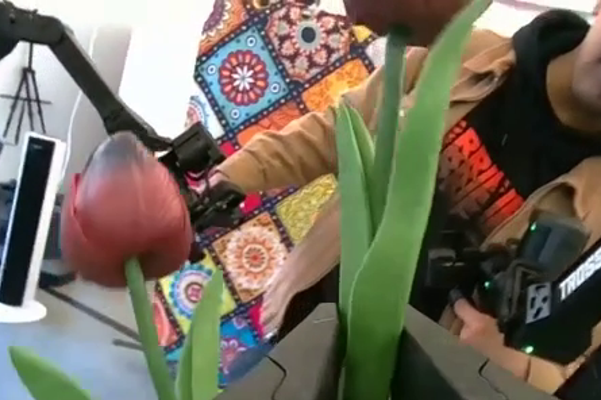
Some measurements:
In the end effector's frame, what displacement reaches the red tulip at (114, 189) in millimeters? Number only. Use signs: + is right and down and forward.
(-69, -29, 24)
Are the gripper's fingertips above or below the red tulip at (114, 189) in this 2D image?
below
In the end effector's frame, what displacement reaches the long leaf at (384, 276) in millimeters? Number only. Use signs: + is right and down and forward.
(3, -18, -12)
